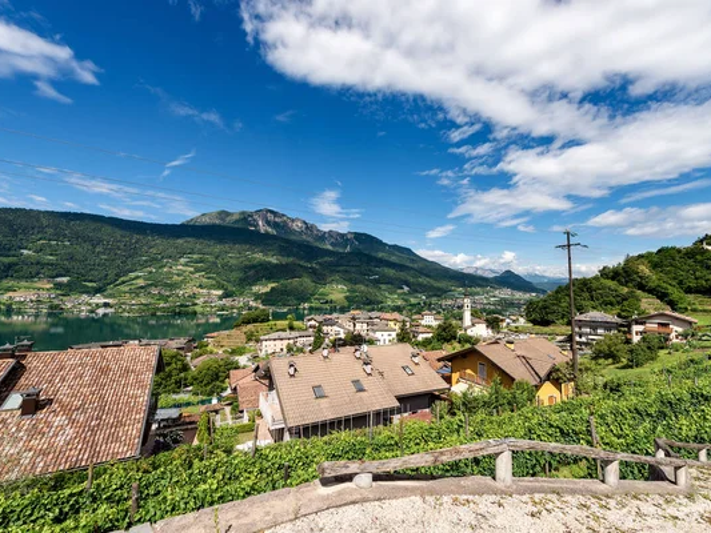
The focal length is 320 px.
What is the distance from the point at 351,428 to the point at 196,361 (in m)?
72.1

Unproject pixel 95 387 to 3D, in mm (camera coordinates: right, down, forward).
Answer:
(-11010, 5166, 13920)

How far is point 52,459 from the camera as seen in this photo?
1108cm

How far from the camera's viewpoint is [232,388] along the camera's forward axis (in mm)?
50693

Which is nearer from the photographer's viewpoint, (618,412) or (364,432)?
(618,412)

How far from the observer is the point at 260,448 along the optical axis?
503 inches

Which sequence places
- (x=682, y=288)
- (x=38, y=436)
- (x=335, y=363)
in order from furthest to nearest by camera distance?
(x=682, y=288) → (x=335, y=363) → (x=38, y=436)

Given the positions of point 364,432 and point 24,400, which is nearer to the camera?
point 24,400

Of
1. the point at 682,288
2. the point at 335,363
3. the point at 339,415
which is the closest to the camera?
the point at 339,415

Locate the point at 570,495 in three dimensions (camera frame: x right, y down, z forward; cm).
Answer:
(342, 364, 504)

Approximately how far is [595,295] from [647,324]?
2989cm

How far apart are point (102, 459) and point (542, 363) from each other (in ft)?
89.2

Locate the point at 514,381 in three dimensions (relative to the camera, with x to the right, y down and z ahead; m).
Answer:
(11.09, 8.09, 22.20)

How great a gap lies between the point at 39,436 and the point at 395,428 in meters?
13.7

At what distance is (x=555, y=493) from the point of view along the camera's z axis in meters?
4.99

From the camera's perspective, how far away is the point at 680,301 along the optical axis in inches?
2339

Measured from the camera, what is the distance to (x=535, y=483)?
518 centimetres

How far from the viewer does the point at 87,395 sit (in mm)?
13497

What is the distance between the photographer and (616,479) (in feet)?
17.8

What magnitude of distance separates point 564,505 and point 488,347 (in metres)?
23.0

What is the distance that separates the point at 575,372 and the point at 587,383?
1.16 m

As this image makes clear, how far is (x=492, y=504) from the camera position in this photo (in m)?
4.61

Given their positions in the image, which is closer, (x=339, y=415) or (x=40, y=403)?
(x=40, y=403)
